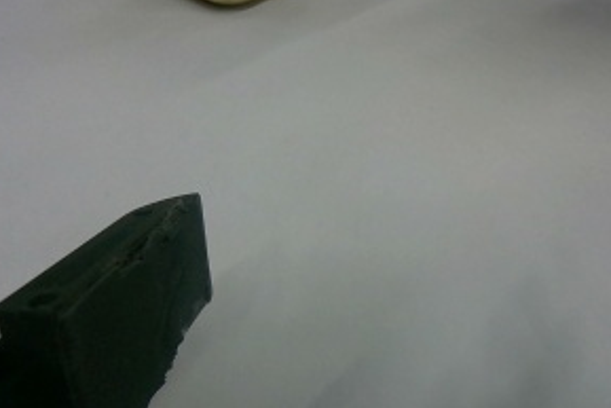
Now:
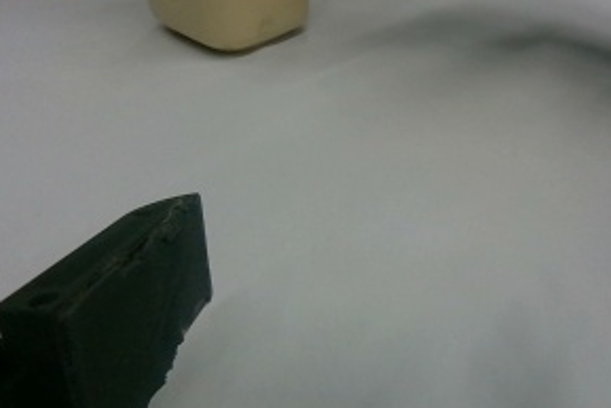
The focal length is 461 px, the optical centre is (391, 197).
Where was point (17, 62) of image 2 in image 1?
[2, 17]
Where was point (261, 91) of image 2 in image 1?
[263, 50]
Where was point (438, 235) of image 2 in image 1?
[454, 210]
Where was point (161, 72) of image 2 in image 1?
[157, 29]
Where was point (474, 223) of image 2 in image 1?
[493, 196]
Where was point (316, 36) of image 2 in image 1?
out of view
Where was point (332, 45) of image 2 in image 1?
out of view
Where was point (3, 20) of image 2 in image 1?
out of view
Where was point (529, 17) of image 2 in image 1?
out of view
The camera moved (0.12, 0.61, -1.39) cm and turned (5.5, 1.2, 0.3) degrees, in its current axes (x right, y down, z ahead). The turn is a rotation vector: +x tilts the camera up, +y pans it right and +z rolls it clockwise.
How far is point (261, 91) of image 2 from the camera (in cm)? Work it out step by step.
Same point in image 1: (263, 50)
Lens distortion: small
Corrected for the turn = (263, 50) rotated by (-5.5, -1.2, -0.3) degrees = (255, 97)
Shift in x = 255 - 261 = -6 px, too small to triangulate
Depth by eye ≈ 25.9 cm
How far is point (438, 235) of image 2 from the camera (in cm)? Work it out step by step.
Same point in image 1: (454, 210)
Lens distortion: small
Corrected for the turn = (454, 210) rotated by (-5.5, -1.2, -0.3) degrees = (445, 254)
Shift in y = 254 - 235 = 19 px
Pixels from centre = 254 - 197 = 57 px
Depth = (focal length · move down - pixels from centre · move ahead) / shift = (461 · 0.61 - 57 · (-1.39)) / 19 = (281.21 - (-79.23)) / 19 = 360.44 / 19 = 19.0 cm
